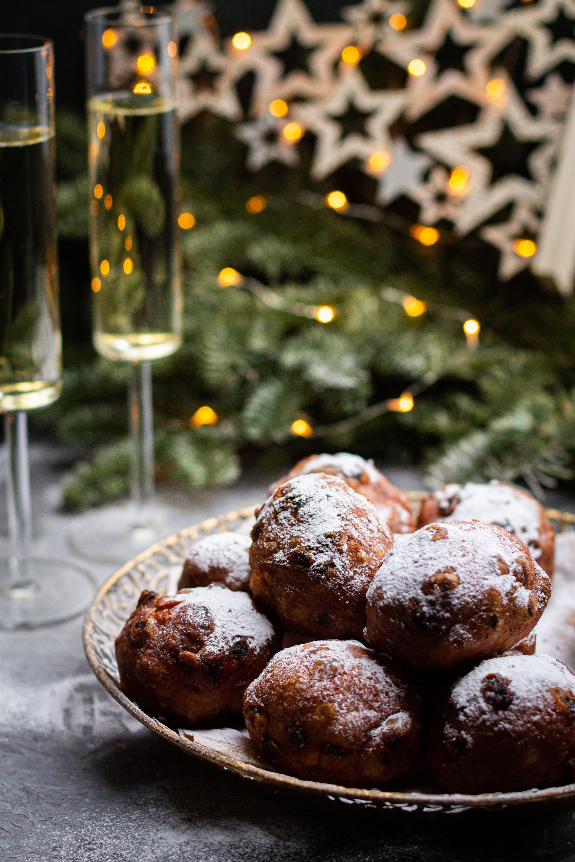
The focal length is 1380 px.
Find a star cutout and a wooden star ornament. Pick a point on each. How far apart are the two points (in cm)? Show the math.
Star cutout: at (482, 167), depth ≈ 79.0 cm
Wooden star ornament: at (333, 130), depth ≈ 80.5 cm
Gap across the image ≈ 8.8 cm
Depth gap = 80.5 - 79.0 = 1.5 cm
Distance = sqrt(gap across the image^2 + depth gap^2) = sqrt(8.8^2 + 1.5^2) = 8.9 cm
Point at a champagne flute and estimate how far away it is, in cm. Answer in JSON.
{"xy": [131, 240], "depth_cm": 60.2}
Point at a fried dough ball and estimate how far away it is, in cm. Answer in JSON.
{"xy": [454, 595], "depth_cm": 44.2}
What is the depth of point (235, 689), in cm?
46.4
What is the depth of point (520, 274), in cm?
76.4
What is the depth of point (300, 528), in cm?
46.8
